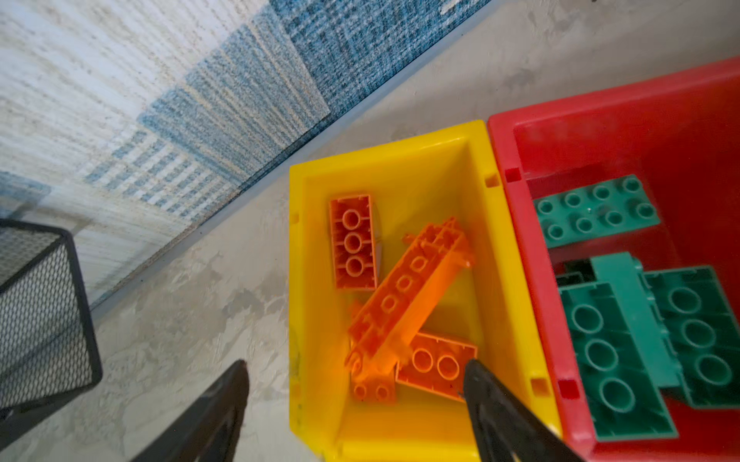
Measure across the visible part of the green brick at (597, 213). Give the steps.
Actual size ≈ 3.1 cm
Endpoints: (590, 185), (603, 236)
Size in pixels = sqrt((603 - 590)^2 + (236 - 185)^2) = 53 px
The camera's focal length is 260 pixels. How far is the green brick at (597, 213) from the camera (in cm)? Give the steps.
Distance = focal length * actual size / size in pixels = 260 * 3.1 / 53 = 15.2 cm
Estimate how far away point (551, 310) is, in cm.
11.2
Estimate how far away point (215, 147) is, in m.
0.244
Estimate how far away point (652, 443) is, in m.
0.123
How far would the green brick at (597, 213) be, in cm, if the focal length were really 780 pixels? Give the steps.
Distance = focal length * actual size / size in pixels = 780 * 3.1 / 53 = 45.6 cm
